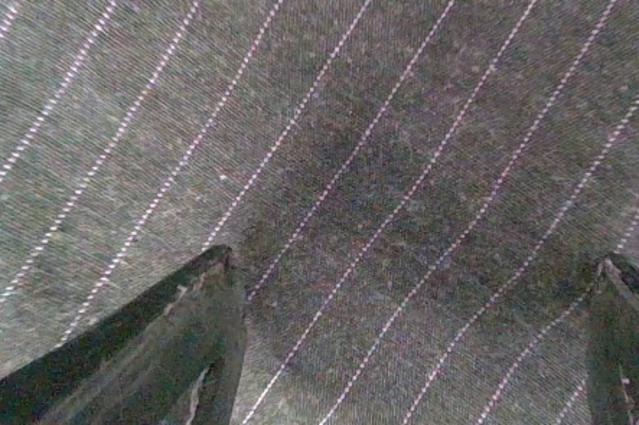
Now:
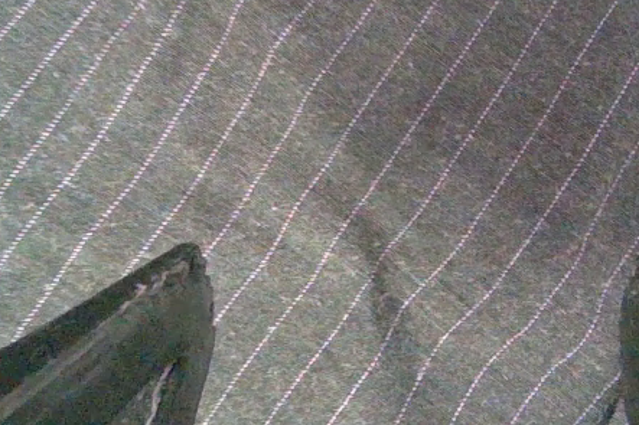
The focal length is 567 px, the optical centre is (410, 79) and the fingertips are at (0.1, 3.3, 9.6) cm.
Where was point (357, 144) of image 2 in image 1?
[341, 82]
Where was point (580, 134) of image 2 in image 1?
out of view
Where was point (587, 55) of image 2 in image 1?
out of view
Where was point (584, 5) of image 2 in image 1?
out of view
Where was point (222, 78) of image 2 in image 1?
out of view
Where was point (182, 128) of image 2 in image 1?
[93, 66]
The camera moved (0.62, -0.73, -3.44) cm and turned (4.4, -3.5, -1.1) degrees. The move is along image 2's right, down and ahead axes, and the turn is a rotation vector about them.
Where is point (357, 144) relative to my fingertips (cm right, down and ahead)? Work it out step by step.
Same point in image 1: (341, 82)
Lens distortion: small
With the camera's turn undone = (341, 82) rotated by (-4.4, 3.5, 1.1) degrees = (375, 125)
Disparity in y = 125 - 144 = -19 px
Pixels from centre = 125 - 79 = 46 px
Depth = (focal length * move down - pixels from centre * move ahead) / disparity = (567 * (-0.73) - 46 * (-3.44)) / (-19) = (-413.91 - (-158.24)) / (-19) = -255.67 / (-19) = 13.5 cm
Right of the camera = (x - centre x) * depth / focal length = (357 - 410) * 13.5 / 567 = -1.3 cm
Down from the camera = (y - centre y) * depth / focal length = (144 - 79) * 13.5 / 567 = 1.5 cm
From the fingertips = (right, down, depth) - fingertips = (-1.3, 1.5, 13.5) - (0.1, 3.3, 9.6) = (-1.4, -1.8, 3.9) cm
Would closing now pinch that exact spot? no
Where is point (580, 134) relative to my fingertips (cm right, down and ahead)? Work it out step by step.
Same point in image 1: out of view, so can't triangulate
Depth by eye ~ 13.0 cm
Right of the camera = (x - centre x) * depth / focal length = (580 - 410) * 13.0 / 567 = 3.9 cm
Down from the camera = (y - centre y) * depth / focal length = (134 - 79) * 13.0 / 567 = 1.3 cm
From the fingertips = (right, down, depth) - fingertips = (3.9, 1.3, 13.0) - (0.1, 3.3, 9.6) = (3.8, -2.0, 3.4) cm
Would closing now pinch that exact spot? no
